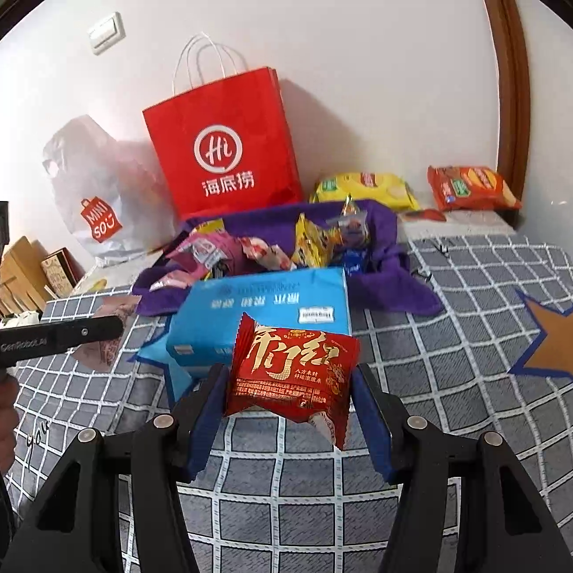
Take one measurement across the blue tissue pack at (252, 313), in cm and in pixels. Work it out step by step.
True size ≈ 16.0 cm
Endpoints: (166, 338), (346, 287)
Apparent size = √((346 − 166)² + (338 − 287)²) = 187 px
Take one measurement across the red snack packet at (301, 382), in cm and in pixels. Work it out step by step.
True size ≈ 5.3 cm
Endpoints: (231, 367), (349, 393)
Apparent size = √((349 − 231)² + (393 − 367)²) = 121 px
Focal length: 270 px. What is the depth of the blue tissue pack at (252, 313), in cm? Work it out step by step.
Distance from the camera = focal length × true size ÷ apparent size = 270 × 16.0 ÷ 187 = 23.1 cm
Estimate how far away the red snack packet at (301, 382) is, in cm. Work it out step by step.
Distance from the camera = focal length × true size ÷ apparent size = 270 × 5.3 ÷ 121 = 11.8 cm
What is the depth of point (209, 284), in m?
0.258
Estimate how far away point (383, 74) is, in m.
0.348
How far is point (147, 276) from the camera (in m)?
0.348
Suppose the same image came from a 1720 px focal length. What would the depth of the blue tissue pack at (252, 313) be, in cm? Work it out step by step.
Distance from the camera = focal length × true size ÷ apparent size = 1720 × 16.0 ÷ 187 = 147.2 cm
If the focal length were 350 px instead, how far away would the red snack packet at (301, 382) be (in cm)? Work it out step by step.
Distance from the camera = focal length × true size ÷ apparent size = 350 × 5.3 ÷ 121 = 15.3 cm
